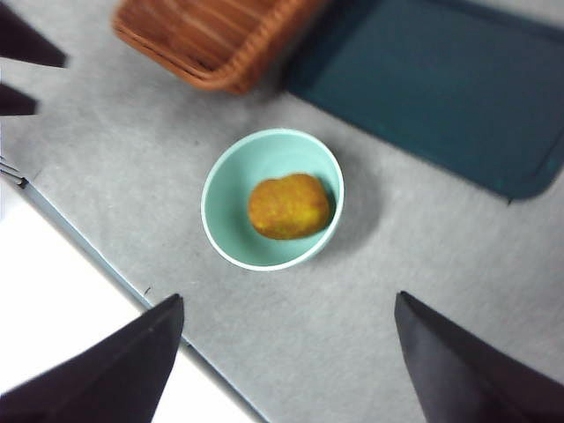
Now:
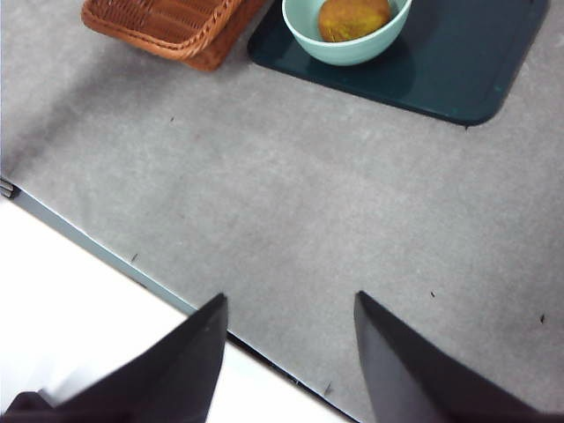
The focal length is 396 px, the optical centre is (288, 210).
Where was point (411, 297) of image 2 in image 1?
hidden
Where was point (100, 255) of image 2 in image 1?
[114, 280]
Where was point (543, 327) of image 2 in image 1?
out of view
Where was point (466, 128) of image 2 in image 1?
[509, 201]
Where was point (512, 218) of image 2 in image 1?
[545, 318]
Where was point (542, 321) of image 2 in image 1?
out of view
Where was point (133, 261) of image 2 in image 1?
[146, 294]
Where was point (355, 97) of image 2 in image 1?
[390, 147]
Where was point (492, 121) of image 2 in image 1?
[539, 199]
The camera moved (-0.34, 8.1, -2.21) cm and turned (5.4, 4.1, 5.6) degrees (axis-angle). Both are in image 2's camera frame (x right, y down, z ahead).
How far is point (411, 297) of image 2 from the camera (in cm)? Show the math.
Same point in image 1: hidden, so can't triangulate
Depth by eye ≈ 30.8 cm
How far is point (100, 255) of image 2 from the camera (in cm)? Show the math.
Same point in image 1: (114, 280)
Lens distortion: small
Without the rotation = (114, 280) rotated by (-5.4, -4.1, -5.6) degrees = (84, 342)
Disparity in y = 342 − 255 = 87 px
Pixels from centre = 342 − 210 = 132 px
Depth = (focal length × move down − pixels from centre × move ahead) / disparity = (396 × 8.1 − 132 × (-2.21)) / 87 = (3207.6 − (-291.72)) / 87 = 3499.32 / 87 = 40.2 cm
